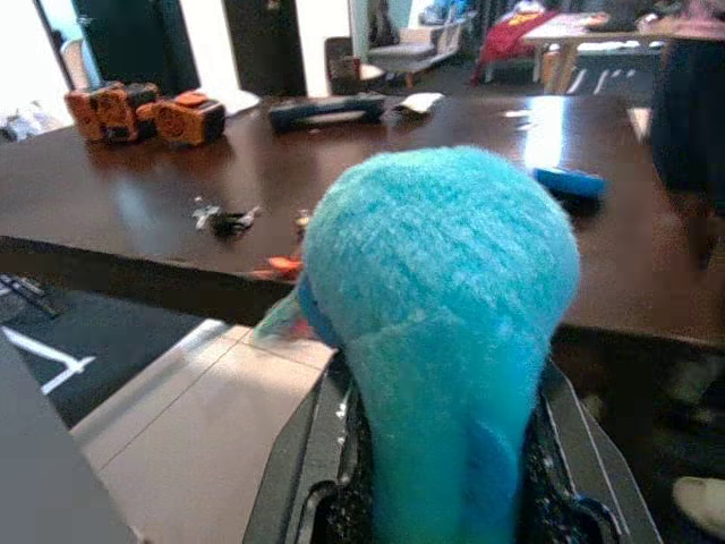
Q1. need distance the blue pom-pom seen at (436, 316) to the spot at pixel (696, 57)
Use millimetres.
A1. Around 1058mm

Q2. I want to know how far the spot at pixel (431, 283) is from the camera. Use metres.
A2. Around 0.072m

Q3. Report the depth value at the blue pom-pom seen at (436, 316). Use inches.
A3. Around 2.8in

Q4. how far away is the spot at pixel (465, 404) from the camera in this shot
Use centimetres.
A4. Around 7.0cm

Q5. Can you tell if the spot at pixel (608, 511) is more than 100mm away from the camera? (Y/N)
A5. N

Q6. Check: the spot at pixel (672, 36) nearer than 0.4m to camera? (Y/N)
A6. N

